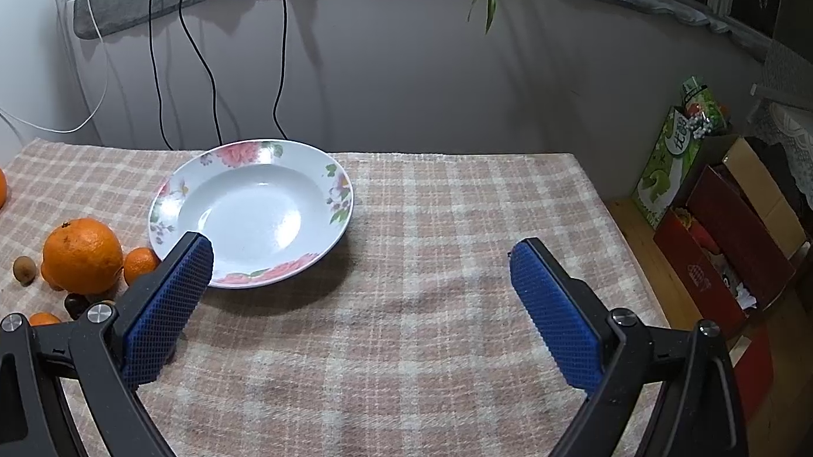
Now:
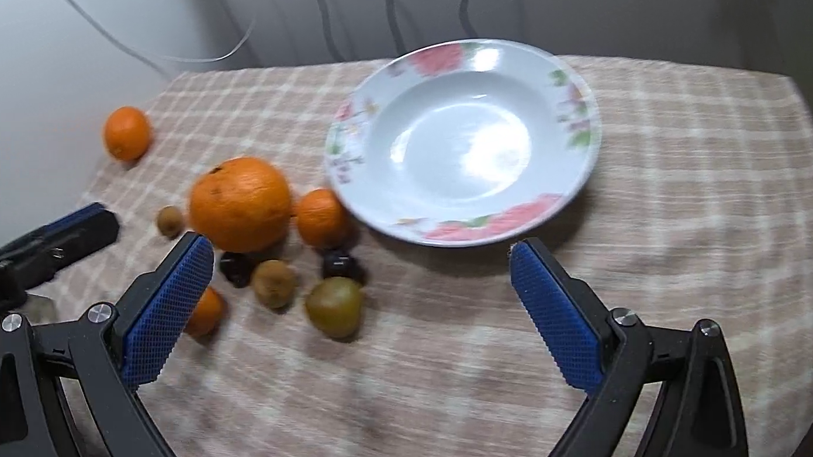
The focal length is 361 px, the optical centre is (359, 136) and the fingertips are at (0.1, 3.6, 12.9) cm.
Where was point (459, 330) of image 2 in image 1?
[248, 353]
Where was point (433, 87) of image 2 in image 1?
[234, 175]
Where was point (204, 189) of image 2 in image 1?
[56, 238]
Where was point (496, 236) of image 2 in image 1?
[268, 281]
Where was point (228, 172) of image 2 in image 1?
[75, 227]
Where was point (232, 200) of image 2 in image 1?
[78, 249]
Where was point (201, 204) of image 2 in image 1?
[54, 249]
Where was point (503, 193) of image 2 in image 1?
[278, 254]
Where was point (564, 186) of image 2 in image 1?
[322, 249]
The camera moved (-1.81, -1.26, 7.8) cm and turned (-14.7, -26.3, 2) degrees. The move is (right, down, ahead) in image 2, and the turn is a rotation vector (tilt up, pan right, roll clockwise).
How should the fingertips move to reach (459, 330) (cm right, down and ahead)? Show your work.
In image 1: (248, 353)
Lens distortion: too large to triangulate
Estimated depth ≈ 16.1 cm
Right of the camera ≈ 5.2 cm
Down from the camera ≈ 10.0 cm
From the fingertips = (right, down, depth) − fingertips = (5.2, 10.0, 16.1) − (0.1, 3.6, 12.9) = (5.1, 6.4, 3.2) cm
Between the fingers? no
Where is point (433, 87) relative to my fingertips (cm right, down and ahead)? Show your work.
In image 1: (234, 175)
Lens distortion: too large to triangulate
Estimated depth ≈ 27.6 cm
Right of the camera ≈ 5.8 cm
Down from the camera ≈ -3.8 cm
From the fingertips = (right, down, depth) − fingertips = (5.8, -3.8, 27.6) − (0.1, 3.6, 12.9) = (5.7, -7.4, 14.7) cm
Between the fingers? no
